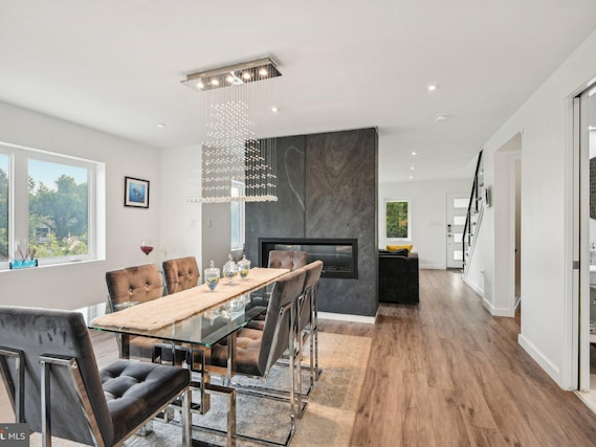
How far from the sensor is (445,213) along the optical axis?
9376 millimetres

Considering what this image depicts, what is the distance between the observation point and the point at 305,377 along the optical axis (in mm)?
2654

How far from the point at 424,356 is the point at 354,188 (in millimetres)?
2143

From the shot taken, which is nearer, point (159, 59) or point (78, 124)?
point (159, 59)

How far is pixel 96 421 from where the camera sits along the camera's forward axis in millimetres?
1158

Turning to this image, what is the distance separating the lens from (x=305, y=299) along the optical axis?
2.30 m

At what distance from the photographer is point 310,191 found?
178 inches

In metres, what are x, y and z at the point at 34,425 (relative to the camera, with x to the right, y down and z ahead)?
(-1.05, 0.81, 1.27)

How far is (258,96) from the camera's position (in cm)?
316

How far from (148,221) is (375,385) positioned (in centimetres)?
401

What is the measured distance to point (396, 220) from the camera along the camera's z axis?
9.89 meters

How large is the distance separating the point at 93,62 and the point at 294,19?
1613 millimetres

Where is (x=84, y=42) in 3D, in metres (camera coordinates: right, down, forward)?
(-1.45, -1.23, 2.16)

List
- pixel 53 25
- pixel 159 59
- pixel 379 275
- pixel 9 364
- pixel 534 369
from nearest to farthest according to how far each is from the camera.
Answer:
pixel 9 364 → pixel 53 25 → pixel 159 59 → pixel 534 369 → pixel 379 275

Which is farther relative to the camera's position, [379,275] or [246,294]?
[379,275]

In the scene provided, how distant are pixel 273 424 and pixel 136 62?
2.75 meters

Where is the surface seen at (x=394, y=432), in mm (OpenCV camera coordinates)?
(580, 1264, 1960)

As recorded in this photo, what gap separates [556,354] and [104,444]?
3.13m

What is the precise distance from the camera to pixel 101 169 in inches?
169

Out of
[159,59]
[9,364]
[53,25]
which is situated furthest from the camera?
[159,59]

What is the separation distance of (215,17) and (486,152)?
4696 mm

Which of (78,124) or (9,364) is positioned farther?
(78,124)

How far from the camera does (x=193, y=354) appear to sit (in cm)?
187
